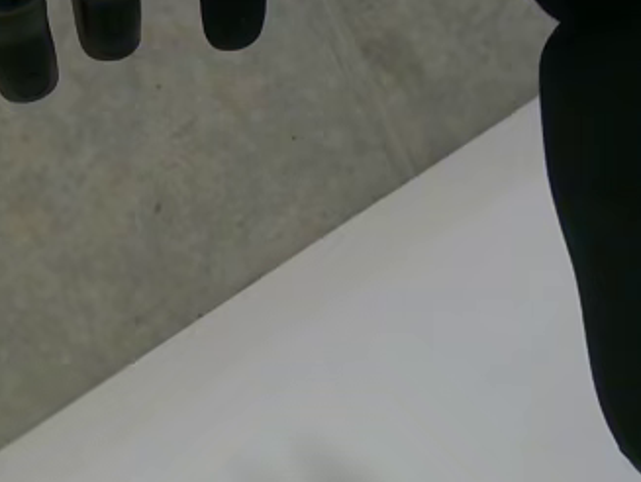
Q1. How far back from the lens is the spot at pixel [432, 61]?
(A) 71.0 centimeters
(B) 43.0 centimeters
(C) 26.0 centimeters
A1. A

Q2. Calculate the distance from the spot at pixel [108, 459] to the spot at pixel [412, 433].
(A) 38.0 centimeters
(B) 16.2 centimeters
(C) 24.8 centimeters
A2. C

Q3. So how far away from us is the spot at pixel [542, 275] in this picture?
(A) 10.0 centimeters
(B) 37.7 centimeters
(C) 19.4 centimeters
A3. B

Q4. Find which of the spot at pixel [412, 433] and the spot at pixel [177, 426] lies farther from the camera.
(A) the spot at pixel [177, 426]
(B) the spot at pixel [412, 433]
A4. A

Q5. how far the spot at pixel [177, 426] from the spot at pixel [432, 61]
(A) 62.1 centimeters
(B) 41.4 centimeters
(C) 18.3 centimeters
(D) 27.5 centimeters
A5. B

Q6. closer to camera: the spot at pixel [108, 459] or the spot at pixel [30, 463]?
(A) the spot at pixel [30, 463]
(B) the spot at pixel [108, 459]
A6. B

Q7. Compute the depth of the spot at pixel [218, 357] in camera coordinates.
(A) 34.7 centimeters
(B) 128.9 centimeters
(C) 53.7 centimeters
(D) 83.2 centimeters
A7. C

